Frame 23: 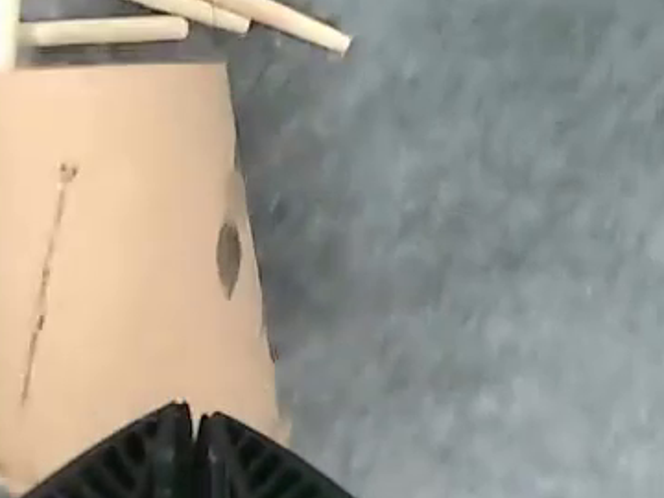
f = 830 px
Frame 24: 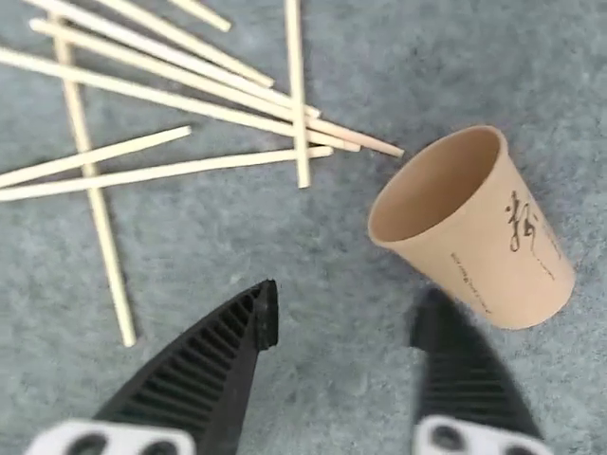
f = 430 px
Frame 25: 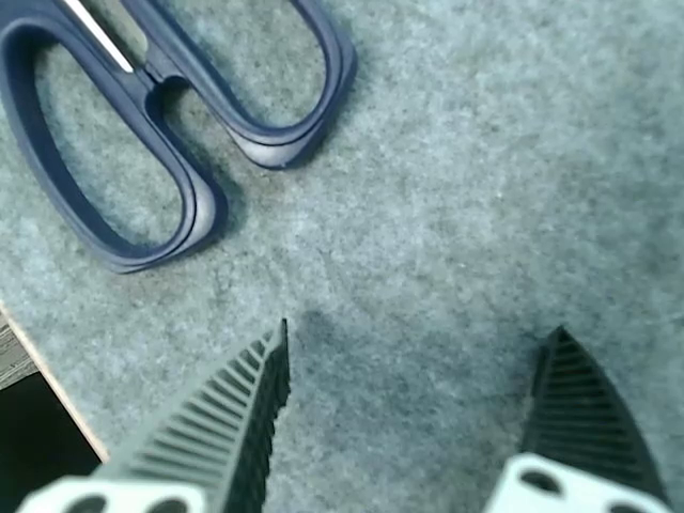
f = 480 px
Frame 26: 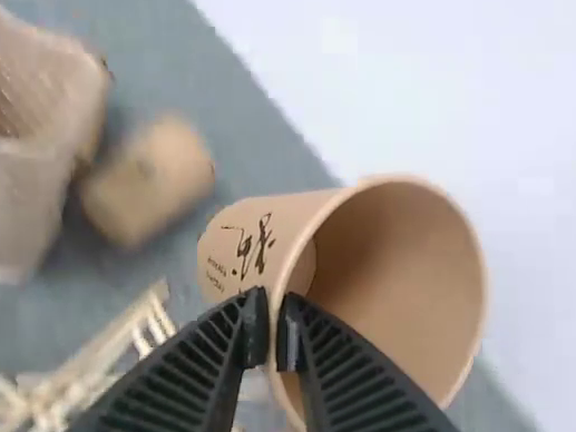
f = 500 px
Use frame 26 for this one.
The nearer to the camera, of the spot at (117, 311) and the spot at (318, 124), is the spot at (117, 311).
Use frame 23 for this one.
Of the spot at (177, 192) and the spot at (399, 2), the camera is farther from the spot at (399, 2).
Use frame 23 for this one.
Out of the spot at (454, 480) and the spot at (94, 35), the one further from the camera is the spot at (454, 480).
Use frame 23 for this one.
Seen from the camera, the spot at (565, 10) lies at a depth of twenty-two centimetres.
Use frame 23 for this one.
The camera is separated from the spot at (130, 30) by twenty centimetres.
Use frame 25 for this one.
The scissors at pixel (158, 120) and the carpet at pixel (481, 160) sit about seven centimetres from each other.
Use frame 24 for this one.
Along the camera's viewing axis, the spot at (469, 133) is twenty-one centimetres out.
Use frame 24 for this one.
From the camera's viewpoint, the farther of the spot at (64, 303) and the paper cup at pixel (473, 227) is the spot at (64, 303).
